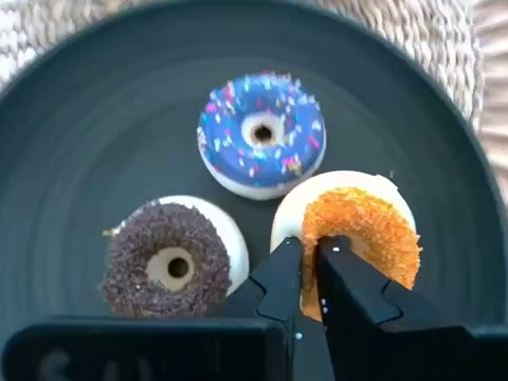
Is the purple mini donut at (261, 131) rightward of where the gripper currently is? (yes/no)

no

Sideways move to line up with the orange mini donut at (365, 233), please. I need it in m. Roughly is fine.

0.02 m right

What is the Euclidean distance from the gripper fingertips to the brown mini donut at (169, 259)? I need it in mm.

about 45 mm

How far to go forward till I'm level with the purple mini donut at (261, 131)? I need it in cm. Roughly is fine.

about 4 cm

